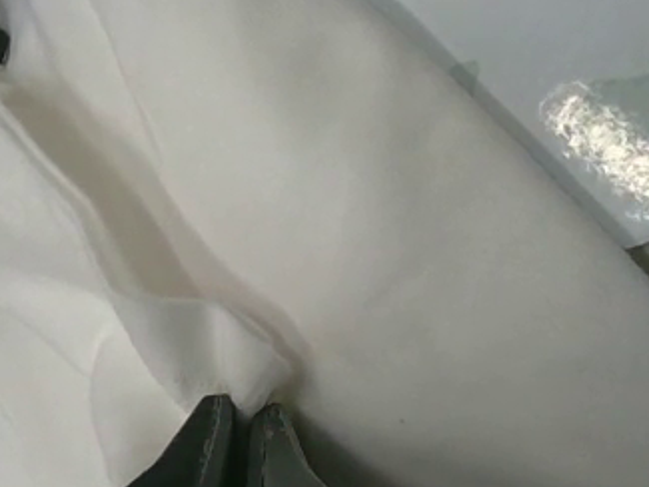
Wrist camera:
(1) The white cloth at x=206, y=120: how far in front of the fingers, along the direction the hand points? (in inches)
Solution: 1.7 inches
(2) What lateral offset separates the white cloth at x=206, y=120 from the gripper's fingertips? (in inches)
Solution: 0.3 inches to the left
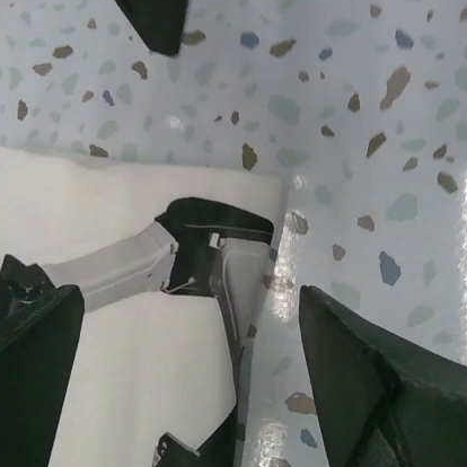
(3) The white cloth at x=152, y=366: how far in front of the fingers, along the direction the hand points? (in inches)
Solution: 1.1 inches
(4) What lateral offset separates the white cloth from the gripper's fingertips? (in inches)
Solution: 1.1 inches to the left
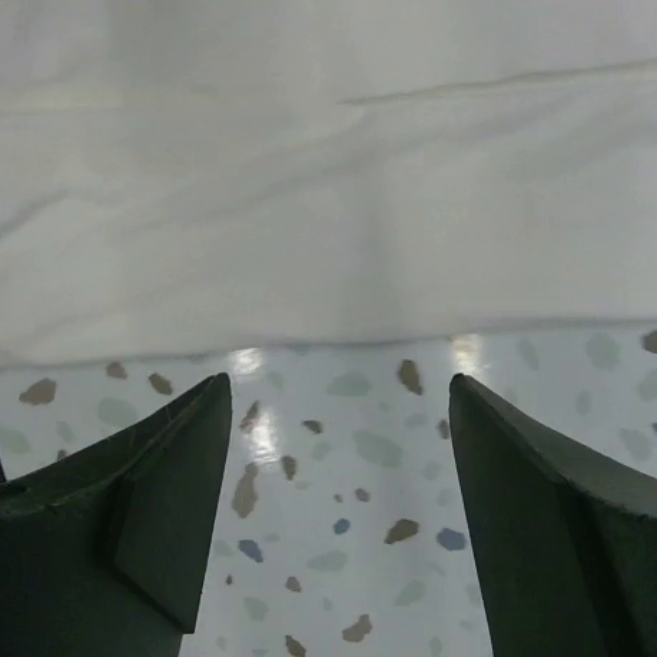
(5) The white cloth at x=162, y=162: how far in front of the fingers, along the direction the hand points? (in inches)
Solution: 5.5 inches
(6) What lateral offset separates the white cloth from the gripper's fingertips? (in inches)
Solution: 3.2 inches to the left
